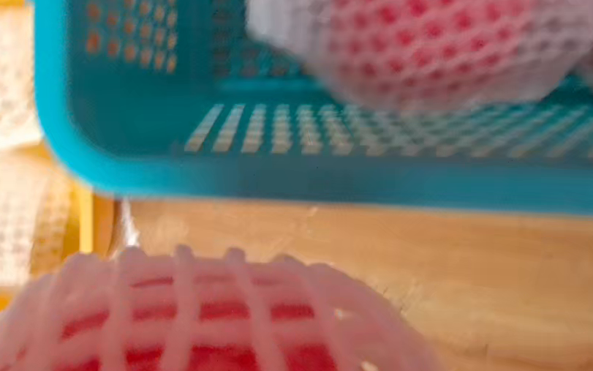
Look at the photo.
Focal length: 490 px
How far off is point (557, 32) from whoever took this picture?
In camera coordinates, point (557, 32) has a depth of 19.7cm.
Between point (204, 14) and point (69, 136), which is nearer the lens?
Comparing how far point (69, 136) and point (204, 14) are from the camera, the nearer is point (69, 136).
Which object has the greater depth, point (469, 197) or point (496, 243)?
Measured from the camera, the farther of point (469, 197) and point (496, 243) is point (496, 243).
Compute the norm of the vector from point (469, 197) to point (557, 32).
The direct distance between point (469, 197) and point (557, 32) works out to 8.3cm.
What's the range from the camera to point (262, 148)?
In camera coordinates, point (262, 148) has a depth of 16.7cm.
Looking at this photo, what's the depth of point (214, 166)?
Along the camera's viewing axis, point (214, 166) is 15.7cm out.
